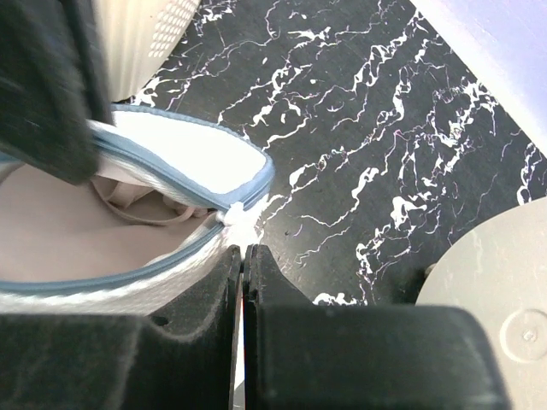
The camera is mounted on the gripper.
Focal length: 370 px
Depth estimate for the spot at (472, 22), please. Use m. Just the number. 0.536
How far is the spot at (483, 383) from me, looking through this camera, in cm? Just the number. 3.1
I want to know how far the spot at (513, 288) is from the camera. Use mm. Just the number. 274
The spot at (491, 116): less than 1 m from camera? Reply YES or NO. YES
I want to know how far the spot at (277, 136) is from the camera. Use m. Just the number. 0.375
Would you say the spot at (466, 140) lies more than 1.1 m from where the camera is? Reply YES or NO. NO
